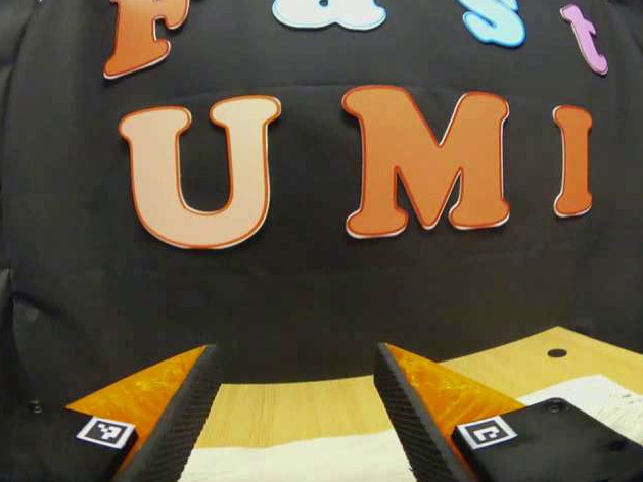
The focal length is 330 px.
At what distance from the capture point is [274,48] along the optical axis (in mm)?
584

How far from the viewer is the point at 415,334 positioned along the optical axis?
756 mm

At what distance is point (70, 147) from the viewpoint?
0.56 meters

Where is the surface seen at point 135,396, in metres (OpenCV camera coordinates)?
(-0.063, 0.065, 0.090)

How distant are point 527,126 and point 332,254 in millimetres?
628

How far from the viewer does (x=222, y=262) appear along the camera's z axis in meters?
0.66

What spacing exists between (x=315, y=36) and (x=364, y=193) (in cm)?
41.5

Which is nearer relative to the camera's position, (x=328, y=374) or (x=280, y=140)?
(x=280, y=140)

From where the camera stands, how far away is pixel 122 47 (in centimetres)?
53.9

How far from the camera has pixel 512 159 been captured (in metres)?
0.69

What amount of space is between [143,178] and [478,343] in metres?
0.95

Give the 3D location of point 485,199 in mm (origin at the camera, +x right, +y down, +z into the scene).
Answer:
(382, -98, 688)

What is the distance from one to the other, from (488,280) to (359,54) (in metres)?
0.68

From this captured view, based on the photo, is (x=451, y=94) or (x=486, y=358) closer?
(x=451, y=94)

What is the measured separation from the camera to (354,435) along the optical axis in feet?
1.76

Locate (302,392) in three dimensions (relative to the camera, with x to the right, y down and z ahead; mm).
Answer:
(-38, 414, 705)

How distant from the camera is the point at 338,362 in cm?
74.5

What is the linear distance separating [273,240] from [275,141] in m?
0.23

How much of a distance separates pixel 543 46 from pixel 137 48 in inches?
44.78

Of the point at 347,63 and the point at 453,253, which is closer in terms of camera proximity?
the point at 347,63

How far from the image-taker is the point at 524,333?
2.648 feet
